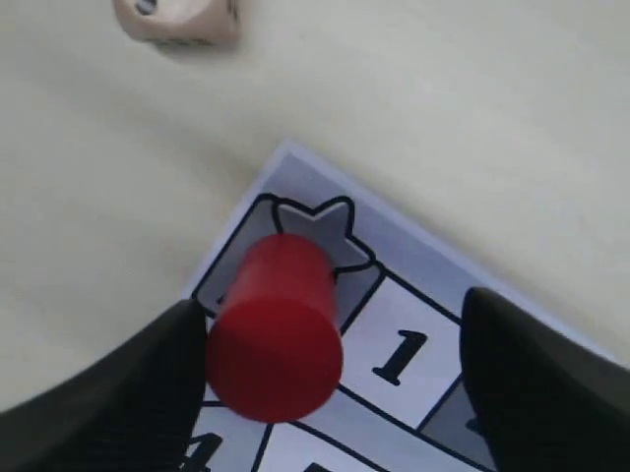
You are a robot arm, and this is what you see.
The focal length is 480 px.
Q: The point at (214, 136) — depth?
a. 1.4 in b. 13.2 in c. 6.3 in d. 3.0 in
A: c.
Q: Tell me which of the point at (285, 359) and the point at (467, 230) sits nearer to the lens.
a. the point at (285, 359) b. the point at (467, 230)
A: a.
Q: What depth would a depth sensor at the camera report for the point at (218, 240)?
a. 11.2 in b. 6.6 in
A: b.
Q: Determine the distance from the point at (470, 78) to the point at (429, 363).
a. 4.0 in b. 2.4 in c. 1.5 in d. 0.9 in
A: a.
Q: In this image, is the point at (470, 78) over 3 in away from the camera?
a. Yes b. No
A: a.
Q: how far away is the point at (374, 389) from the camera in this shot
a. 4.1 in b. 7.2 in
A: b.
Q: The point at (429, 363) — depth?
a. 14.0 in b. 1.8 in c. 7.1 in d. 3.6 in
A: c.
